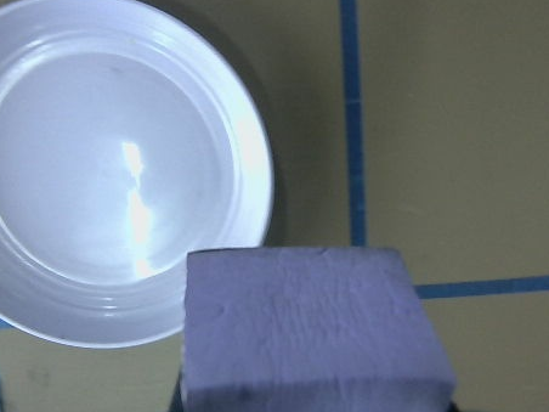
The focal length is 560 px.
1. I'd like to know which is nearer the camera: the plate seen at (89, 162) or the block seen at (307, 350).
block
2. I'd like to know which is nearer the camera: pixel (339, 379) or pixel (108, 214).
pixel (339, 379)
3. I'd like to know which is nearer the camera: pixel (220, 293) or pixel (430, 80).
pixel (220, 293)
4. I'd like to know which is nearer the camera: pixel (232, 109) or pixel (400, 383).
pixel (400, 383)
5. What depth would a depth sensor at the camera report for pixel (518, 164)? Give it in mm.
338
